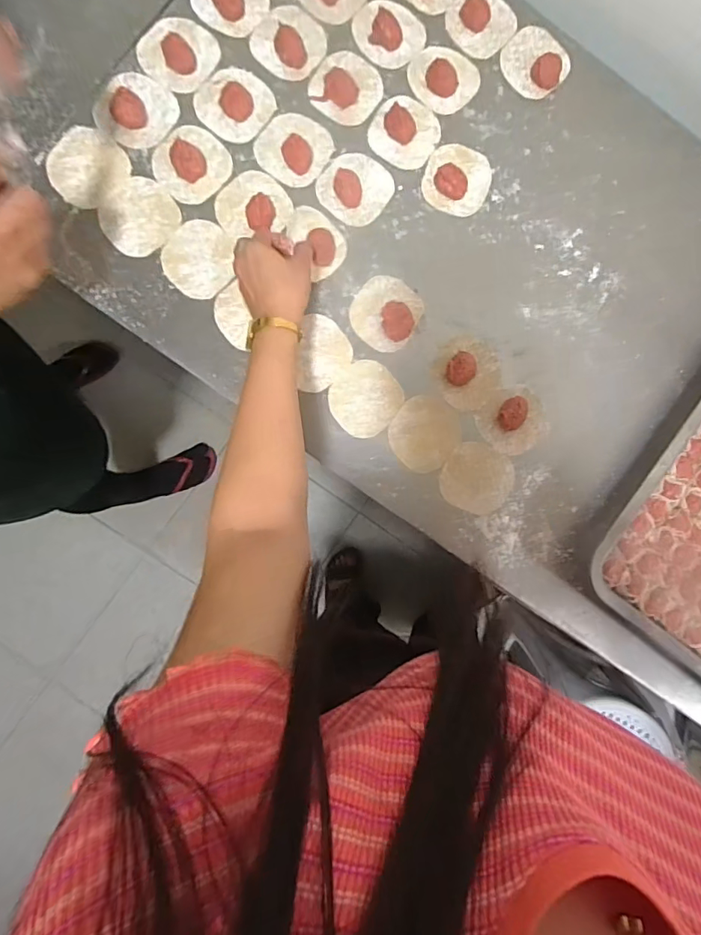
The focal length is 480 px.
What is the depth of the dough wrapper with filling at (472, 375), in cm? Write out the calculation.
Edge pixels: (467, 339), (467, 412)
Real size ≈ 8.4 cm
Size in pixels = 412 - 339 = 73 px
Distance = focal length * real size / size in pixels = 480 * 8.4 / 73 = 55.2 cm
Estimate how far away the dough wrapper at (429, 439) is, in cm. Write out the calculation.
Edge pixels: (446, 403), (401, 463)
Real size ≈ 8.6 cm
Size in pixels = sqrt((446 - 401)^2 + (463 - 403)^2) = 75 px
Distance = focal length * real size / size in pixels = 480 * 8.6 / 75 = 55.0 cm
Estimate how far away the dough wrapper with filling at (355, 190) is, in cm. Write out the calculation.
Edge pixels: (326, 167), (383, 211)
Real size ≈ 8.3 cm
Size in pixels = sqrt((383 - 326)^2 + (211 - 167)^2) = 72 px
Distance = focal length * real size / size in pixels = 480 * 8.3 / 72 = 55.3 cm
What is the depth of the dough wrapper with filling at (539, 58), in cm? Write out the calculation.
Edge pixels: (509, 40), (557, 88)
Real size ≈ 8.3 cm
Size in pixels = sqrt((557 - 509)^2 + (88 - 40)^2) = 68 px
Distance = focal length * real size / size in pixels = 480 * 8.3 / 68 = 58.6 cm
